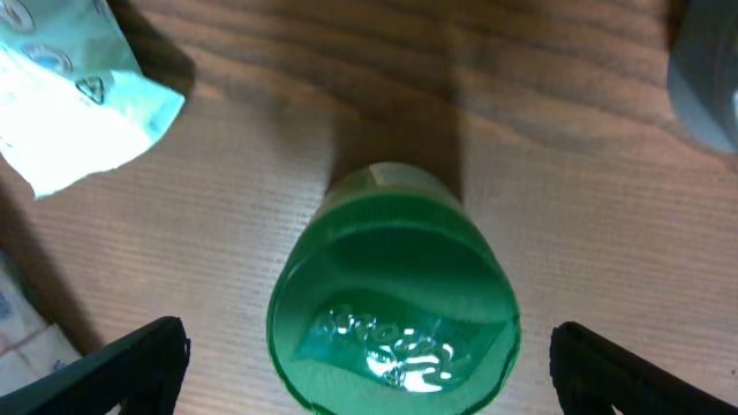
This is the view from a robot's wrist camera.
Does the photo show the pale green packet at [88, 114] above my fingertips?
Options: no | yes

yes

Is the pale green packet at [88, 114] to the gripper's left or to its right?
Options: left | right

left

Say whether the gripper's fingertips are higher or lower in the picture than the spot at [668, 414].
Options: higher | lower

higher

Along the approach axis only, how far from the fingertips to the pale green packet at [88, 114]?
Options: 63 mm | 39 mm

63 mm

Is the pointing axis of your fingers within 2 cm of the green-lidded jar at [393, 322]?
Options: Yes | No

Yes

